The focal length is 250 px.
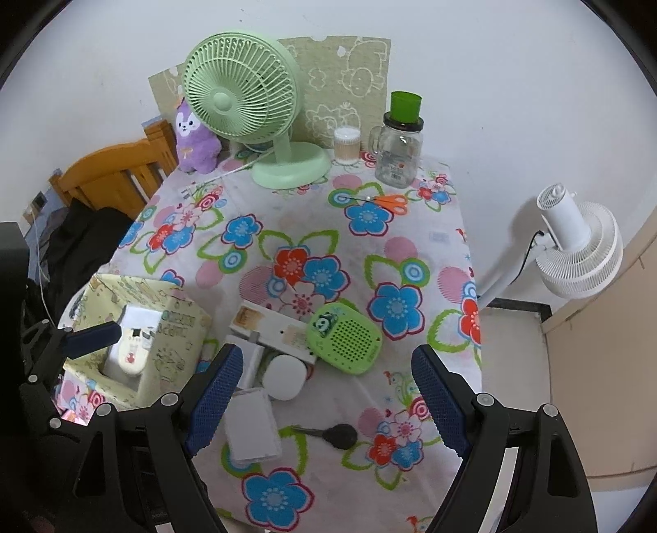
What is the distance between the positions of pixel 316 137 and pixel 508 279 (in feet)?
2.200

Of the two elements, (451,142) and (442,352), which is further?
(451,142)

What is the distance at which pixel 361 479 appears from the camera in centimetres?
22.1

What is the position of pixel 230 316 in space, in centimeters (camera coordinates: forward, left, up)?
(33.7, 13.5, -5.0)

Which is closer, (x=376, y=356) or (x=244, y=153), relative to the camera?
(x=376, y=356)

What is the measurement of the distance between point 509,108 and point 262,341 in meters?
0.671

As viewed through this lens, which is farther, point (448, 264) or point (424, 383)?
point (448, 264)

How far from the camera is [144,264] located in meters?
0.396

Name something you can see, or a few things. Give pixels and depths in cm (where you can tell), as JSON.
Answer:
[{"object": "round bear-eared case", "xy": [131, 356], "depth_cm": 28.4}, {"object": "white floor fan", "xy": [575, 246]}, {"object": "black key", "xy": [338, 435], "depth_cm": 24.9}]

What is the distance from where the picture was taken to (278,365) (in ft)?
0.933

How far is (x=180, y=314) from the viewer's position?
25.8 cm

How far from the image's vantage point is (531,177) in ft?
1.557

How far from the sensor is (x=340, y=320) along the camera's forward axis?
30.3cm

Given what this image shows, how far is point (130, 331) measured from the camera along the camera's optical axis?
0.306 meters

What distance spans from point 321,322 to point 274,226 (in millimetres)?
207

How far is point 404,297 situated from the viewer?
341mm

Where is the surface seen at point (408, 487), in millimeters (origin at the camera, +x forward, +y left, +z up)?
(209, -95, -242)

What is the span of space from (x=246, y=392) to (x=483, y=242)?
81.5cm
